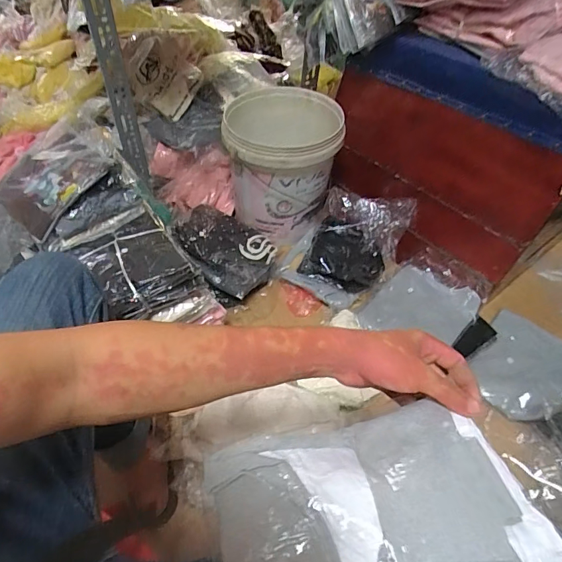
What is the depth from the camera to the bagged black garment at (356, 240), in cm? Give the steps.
Edge pixels: (393, 199), (352, 294)
True span across the view ≈ 27.3 cm
Span in the image = √((393 - 352)² + (294 - 199)²) = 103 px
Focal length ≈ 420 px
Depth = focal length · true span / span in the image = 420 · 27.3 / 103 = 111.3 cm
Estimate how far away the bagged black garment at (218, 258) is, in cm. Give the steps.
Edge pixels: (189, 211), (263, 285)
True span across the view ≈ 27.7 cm
Span in the image = √((263 - 189)² + (285 - 211)²) = 105 px
Depth = focal length · true span / span in the image = 420 · 27.7 / 105 = 110.8 cm
